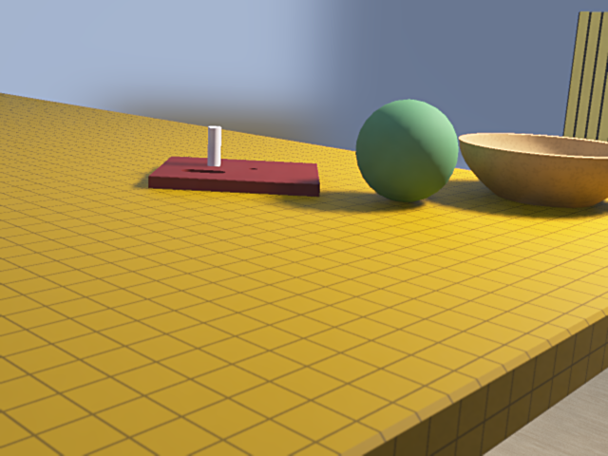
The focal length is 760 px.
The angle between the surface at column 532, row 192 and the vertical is 48°.
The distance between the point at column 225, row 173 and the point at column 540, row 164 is 0.21 meters.
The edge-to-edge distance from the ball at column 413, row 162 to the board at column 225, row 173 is 0.03 meters.
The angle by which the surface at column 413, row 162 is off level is 86°.
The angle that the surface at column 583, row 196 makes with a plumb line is 48°.
